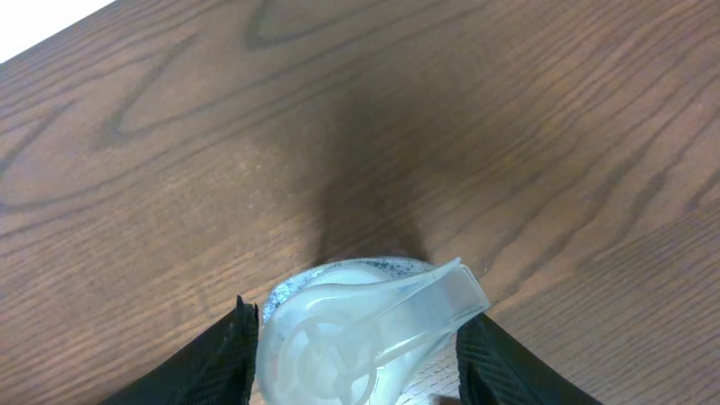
From the camera's point of view, is the spot at pixel (268, 138) more than 40 cm away? Reply YES or NO.
NO
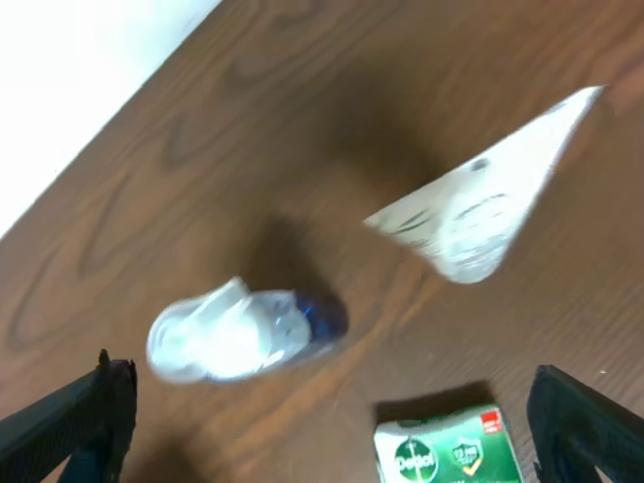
From the camera's point of view, is the green box at (442, 450) more than 10 cm away? Reply YES or NO.
YES
